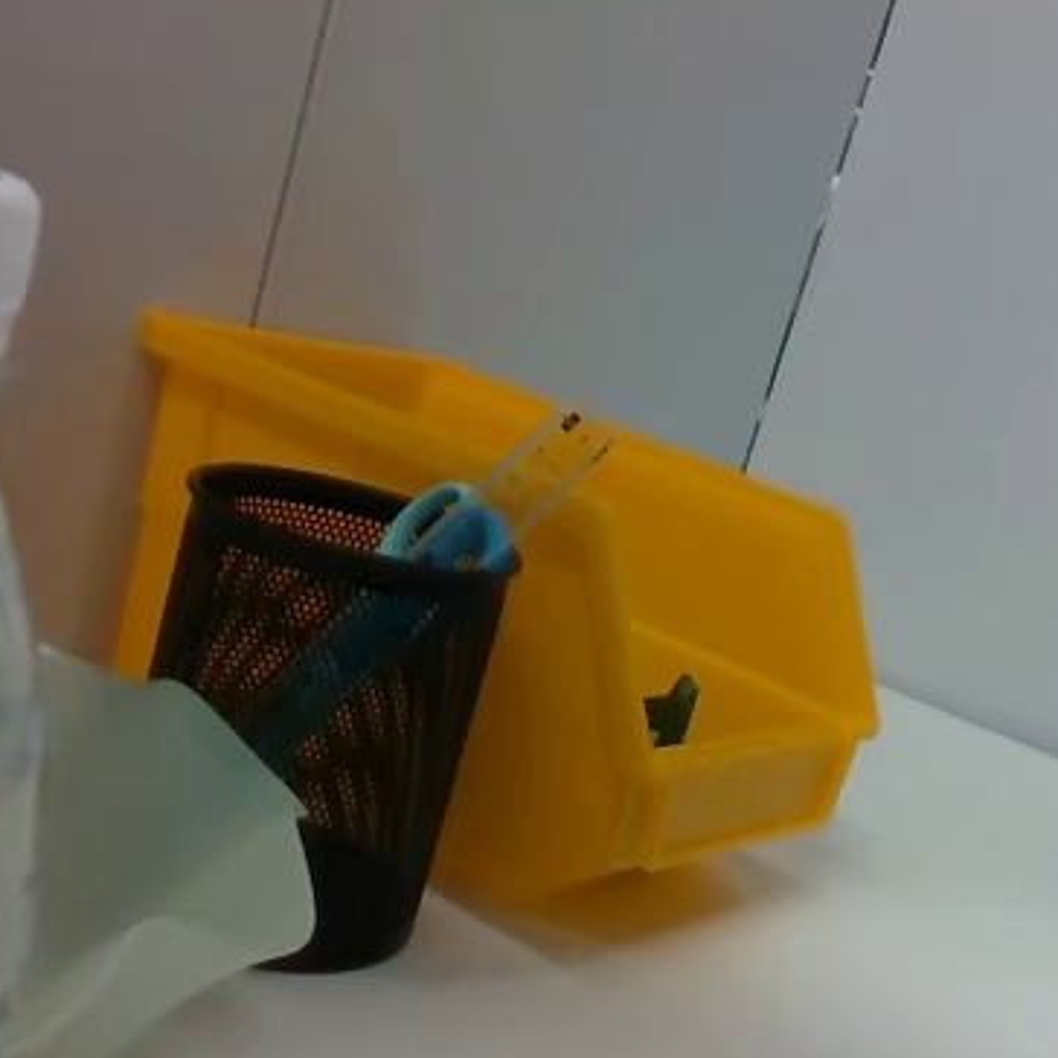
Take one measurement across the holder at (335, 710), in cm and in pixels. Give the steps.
Real span ≈ 6.7 cm
Opposite edges: (186, 686), (462, 744)
Span in the image = √((462 - 186)² + (744 - 686)²) = 282 px
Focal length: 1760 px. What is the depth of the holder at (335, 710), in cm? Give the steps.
Depth = focal length · real span / span in the image = 1760 · 6.7 / 282 = 41.8 cm
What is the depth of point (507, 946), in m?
0.479
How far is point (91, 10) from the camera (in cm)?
48.9
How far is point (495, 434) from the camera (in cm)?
63.8
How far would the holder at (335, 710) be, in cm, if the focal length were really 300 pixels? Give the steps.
Depth = focal length · real span / span in the image = 300 · 6.7 / 282 = 7.1 cm
